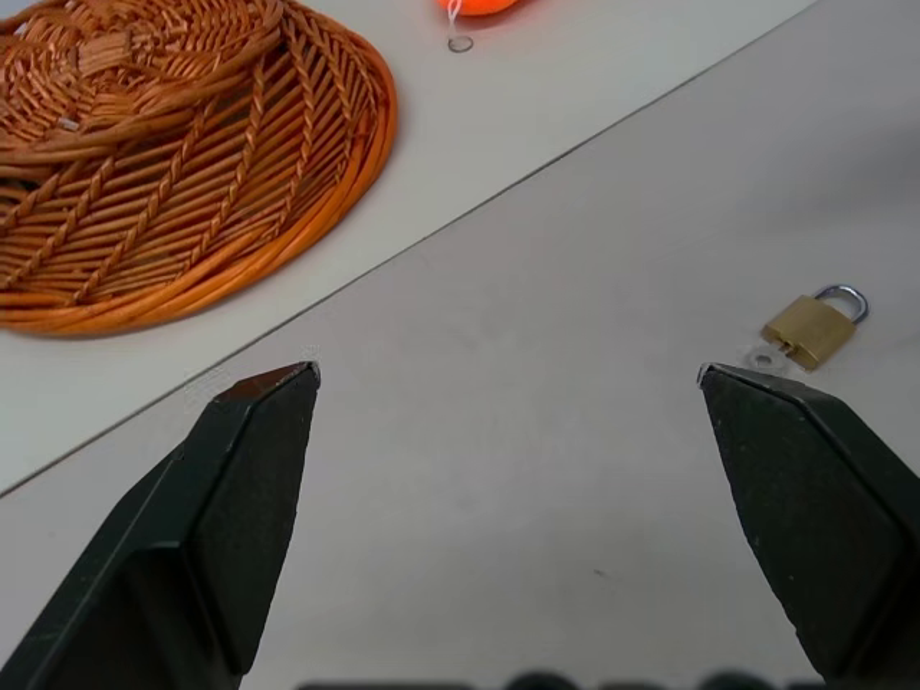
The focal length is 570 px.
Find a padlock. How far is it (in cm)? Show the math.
Location: (811, 328)
Edge pixels: (797, 299), (840, 347)
Size in pixels = sqrt((840 - 797)^2 + (347 - 299)^2) = 64 px
Actual size: about 2.4 cm
Distance = focal length * actual size / size in pixels = 570 * 2.4 / 64 = 21.4 cm
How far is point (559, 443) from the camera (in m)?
0.212
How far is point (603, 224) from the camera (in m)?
0.274
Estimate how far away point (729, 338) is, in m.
0.225
